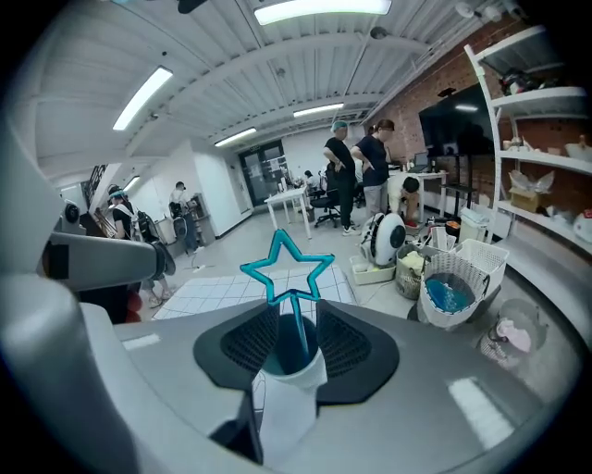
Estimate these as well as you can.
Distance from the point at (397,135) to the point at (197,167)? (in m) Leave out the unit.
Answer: 5.0
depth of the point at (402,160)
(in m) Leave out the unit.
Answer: 2.6
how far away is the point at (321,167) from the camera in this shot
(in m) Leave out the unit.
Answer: 4.6
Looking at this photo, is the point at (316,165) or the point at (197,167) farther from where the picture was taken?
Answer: point at (316,165)
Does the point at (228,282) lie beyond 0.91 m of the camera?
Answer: No.
